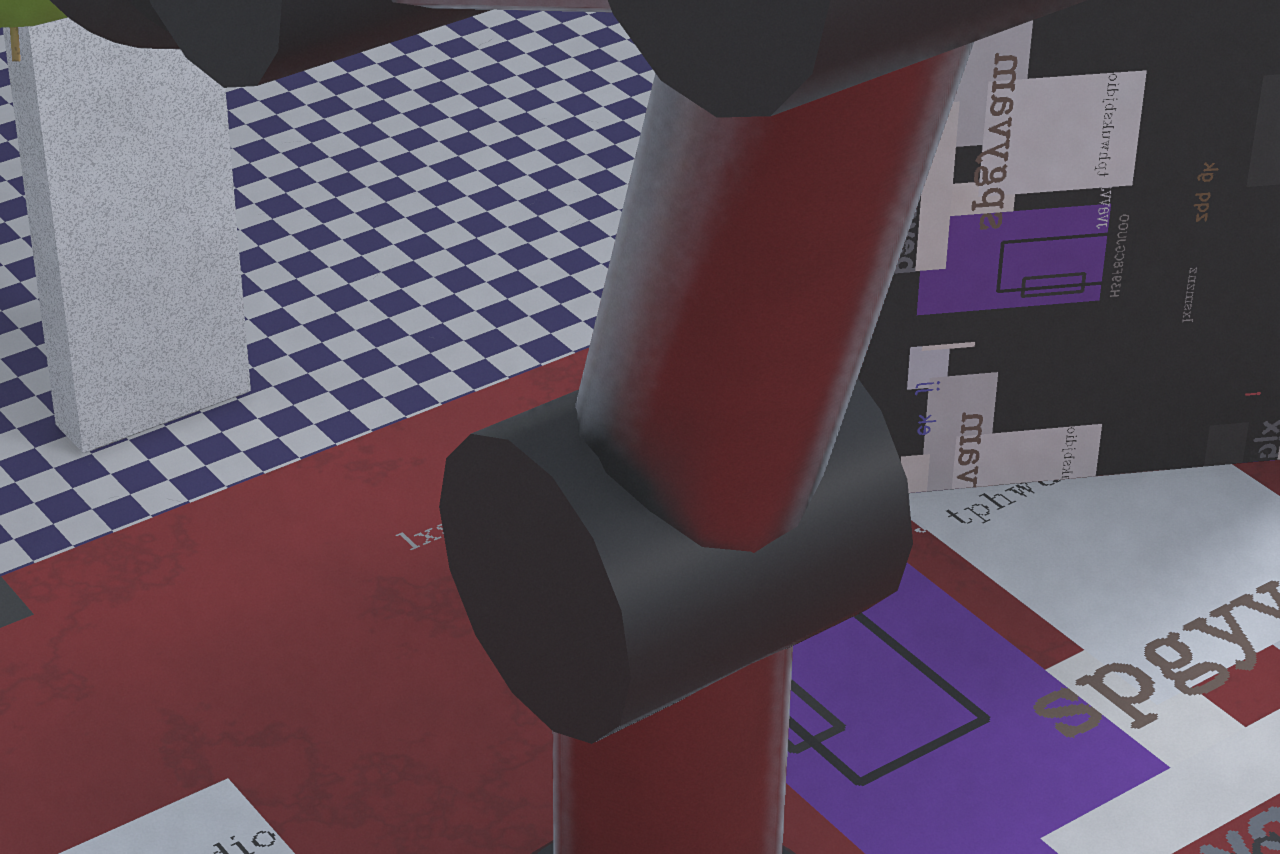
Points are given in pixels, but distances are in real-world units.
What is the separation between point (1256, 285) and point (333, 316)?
1757 millimetres

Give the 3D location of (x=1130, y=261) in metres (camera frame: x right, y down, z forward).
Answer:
(0.154, -0.052, 0.893)

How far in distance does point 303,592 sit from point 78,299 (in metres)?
1.497

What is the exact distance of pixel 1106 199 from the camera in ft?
2.881

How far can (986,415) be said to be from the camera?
3.014 feet

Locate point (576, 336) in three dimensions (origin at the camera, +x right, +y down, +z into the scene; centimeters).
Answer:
(-5.7, -8.2, 257.4)

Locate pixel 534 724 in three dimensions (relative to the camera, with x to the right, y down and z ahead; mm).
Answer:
(-31, 87, 838)

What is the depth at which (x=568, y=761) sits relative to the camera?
0.669 meters

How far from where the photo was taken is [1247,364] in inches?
36.38

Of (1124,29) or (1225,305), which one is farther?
(1225,305)

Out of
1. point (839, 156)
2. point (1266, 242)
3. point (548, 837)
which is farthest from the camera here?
point (1266, 242)

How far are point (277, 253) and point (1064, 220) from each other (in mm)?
1868

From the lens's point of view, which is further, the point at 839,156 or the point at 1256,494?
the point at 1256,494

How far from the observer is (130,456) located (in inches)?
95.14

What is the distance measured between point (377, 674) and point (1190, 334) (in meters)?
0.281

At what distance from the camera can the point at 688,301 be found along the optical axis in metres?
0.559

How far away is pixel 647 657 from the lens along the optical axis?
604 mm

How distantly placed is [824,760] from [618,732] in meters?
0.188

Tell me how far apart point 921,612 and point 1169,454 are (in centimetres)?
11.5

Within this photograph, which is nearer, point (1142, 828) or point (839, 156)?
point (839, 156)

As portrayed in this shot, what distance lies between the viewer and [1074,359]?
0.911m

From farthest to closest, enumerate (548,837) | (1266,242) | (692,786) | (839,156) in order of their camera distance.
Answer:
(1266,242)
(548,837)
(692,786)
(839,156)

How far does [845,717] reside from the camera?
0.842 meters
